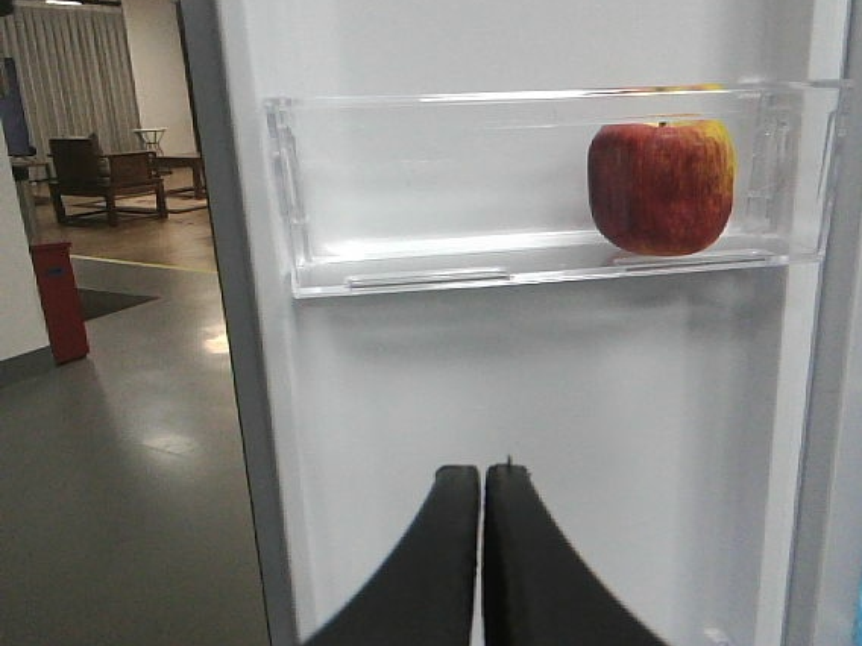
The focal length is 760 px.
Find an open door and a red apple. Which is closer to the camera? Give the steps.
Open door: pixel (533, 402), depth ≈ 48.4 cm
Red apple: pixel (662, 187), depth ≈ 36.9 cm
Depths: 36.9 < 48.4
Answer: red apple
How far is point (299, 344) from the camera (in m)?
0.43
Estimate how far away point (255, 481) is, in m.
0.46
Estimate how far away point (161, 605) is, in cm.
184.9
